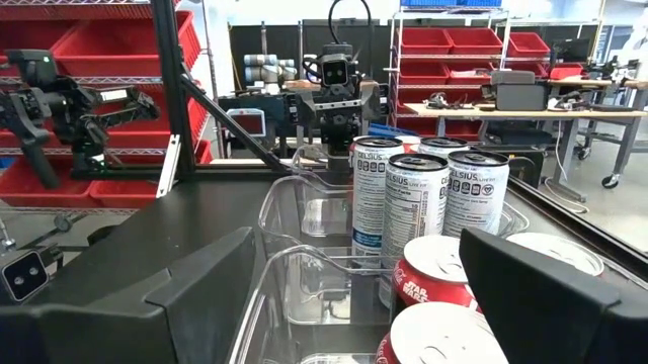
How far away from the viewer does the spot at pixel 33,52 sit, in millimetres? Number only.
647

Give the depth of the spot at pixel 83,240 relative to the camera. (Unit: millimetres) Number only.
2320

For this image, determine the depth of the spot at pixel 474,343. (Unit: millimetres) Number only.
145

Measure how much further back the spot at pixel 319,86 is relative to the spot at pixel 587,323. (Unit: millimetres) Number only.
548

